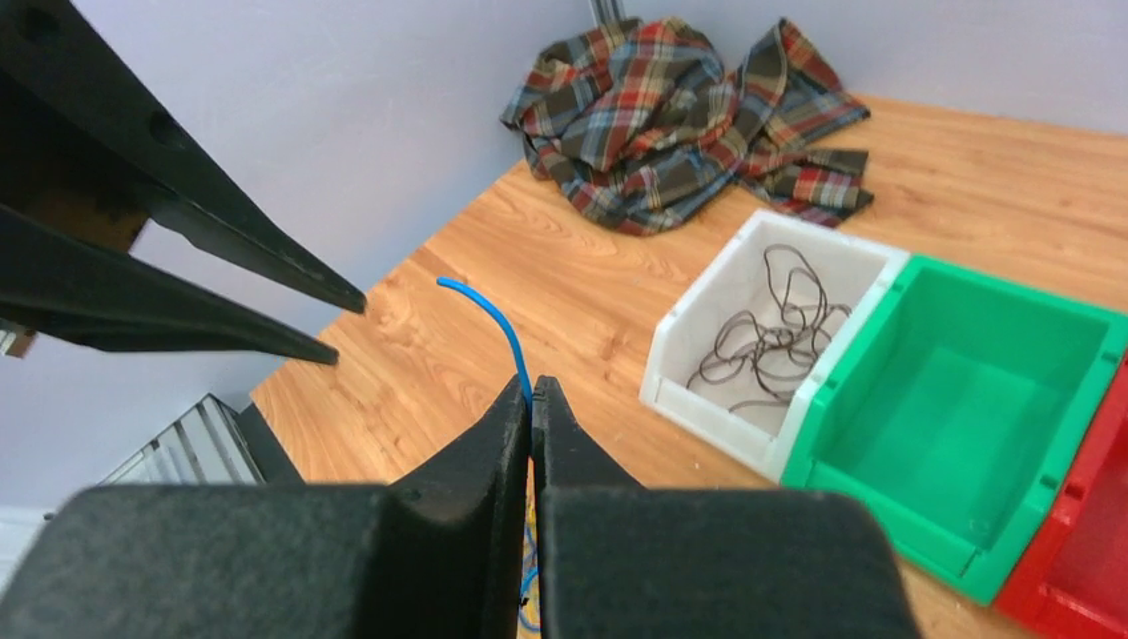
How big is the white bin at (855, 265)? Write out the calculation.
Actual size ≈ 18.5 cm
Edge pixels: (699, 435), (821, 226)
Size in pixels = √((821 - 699)² + (435 - 226)²) = 242 px
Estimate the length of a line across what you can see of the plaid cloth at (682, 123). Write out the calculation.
Actual size ≈ 40.4 cm
Edge pixels: (519, 131), (866, 116)
Size in pixels = √((866 - 519)² + (131 - 116)²) = 347 px
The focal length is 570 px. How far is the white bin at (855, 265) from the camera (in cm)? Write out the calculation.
Depth = focal length × actual size / size in pixels = 570 × 18.5 / 242 = 43.6 cm
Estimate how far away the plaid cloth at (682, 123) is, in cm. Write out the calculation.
Depth = focal length × actual size / size in pixels = 570 × 40.4 / 347 = 66.4 cm
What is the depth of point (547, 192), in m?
0.71
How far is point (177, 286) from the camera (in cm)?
15.4
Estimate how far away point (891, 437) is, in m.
0.40
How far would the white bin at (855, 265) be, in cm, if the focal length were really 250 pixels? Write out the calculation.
Depth = focal length × actual size / size in pixels = 250 × 18.5 / 242 = 19.1 cm
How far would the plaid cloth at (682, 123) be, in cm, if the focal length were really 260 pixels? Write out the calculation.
Depth = focal length × actual size / size in pixels = 260 × 40.4 / 347 = 30.3 cm
